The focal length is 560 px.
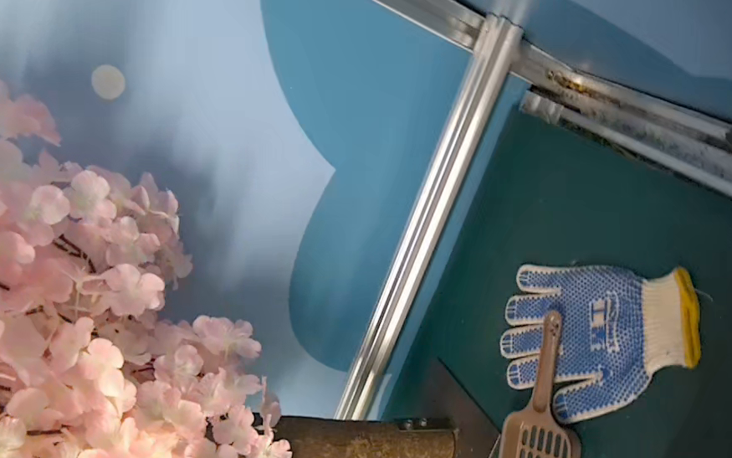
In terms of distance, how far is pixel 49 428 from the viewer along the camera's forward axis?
41.7 cm

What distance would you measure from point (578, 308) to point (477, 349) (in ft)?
0.49

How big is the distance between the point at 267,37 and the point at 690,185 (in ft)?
1.36

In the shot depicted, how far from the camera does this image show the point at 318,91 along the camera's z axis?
0.63m

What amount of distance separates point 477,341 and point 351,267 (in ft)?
0.60

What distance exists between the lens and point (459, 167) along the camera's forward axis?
65.9cm

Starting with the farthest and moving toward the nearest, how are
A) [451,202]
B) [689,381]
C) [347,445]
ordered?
[451,202] → [347,445] → [689,381]

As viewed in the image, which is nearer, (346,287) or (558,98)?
(558,98)

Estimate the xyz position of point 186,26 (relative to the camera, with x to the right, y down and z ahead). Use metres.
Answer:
(-0.159, -0.168, 0.563)

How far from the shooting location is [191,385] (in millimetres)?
483

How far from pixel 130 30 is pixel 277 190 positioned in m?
0.19

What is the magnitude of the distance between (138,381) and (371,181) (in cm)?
33.5

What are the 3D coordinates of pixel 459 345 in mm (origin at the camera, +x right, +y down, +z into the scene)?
(115, 132, 659)

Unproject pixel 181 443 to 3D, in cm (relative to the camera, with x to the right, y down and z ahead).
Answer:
(-14.7, 16.3, 45.9)

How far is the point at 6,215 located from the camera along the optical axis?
0.42 meters

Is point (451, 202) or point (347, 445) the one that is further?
point (451, 202)

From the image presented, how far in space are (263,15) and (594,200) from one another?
361 mm

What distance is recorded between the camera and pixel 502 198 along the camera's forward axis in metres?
0.64

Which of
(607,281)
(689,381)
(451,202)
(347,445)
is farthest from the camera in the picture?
(451,202)

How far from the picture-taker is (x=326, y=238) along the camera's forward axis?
0.69 metres

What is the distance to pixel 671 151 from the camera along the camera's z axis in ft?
1.55

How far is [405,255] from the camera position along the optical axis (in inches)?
27.49

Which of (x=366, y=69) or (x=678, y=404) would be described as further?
(x=366, y=69)
